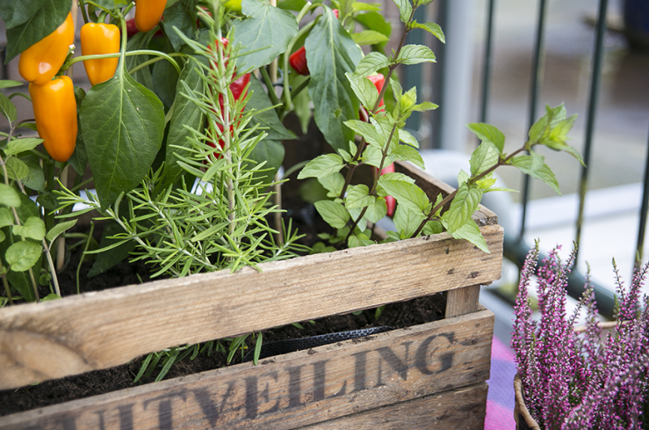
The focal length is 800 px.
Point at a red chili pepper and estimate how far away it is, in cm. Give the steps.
Position in the image: (237, 96)
Edge pixels: (217, 158), (227, 39)
Size in the image = sqrt((227 - 217)^2 + (158 - 39)^2) = 119 px
Physical size ≈ 9.1 cm
Distance = focal length * physical size / size in the image = 800 * 9.1 / 119 = 61.2 cm
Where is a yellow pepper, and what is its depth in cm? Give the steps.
Position in the image: (55, 116)
Edge pixels: (51, 80), (61, 162)
Size in the image = sqrt((61 - 51)^2 + (162 - 80)^2) = 83 px
Physical size ≈ 5.8 cm
Distance = focal length * physical size / size in the image = 800 * 5.8 / 83 = 55.9 cm
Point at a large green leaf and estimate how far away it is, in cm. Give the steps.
Position in the image: (333, 78)
Edge pixels: (326, 8), (338, 149)
Size in the image = sqrt((338 - 326)^2 + (149 - 8)^2) = 142 px
Physical size ≈ 11.2 cm
Distance = focal length * physical size / size in the image = 800 * 11.2 / 142 = 63.1 cm
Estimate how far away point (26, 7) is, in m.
0.529
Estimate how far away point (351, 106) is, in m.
0.642
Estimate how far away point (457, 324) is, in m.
0.613
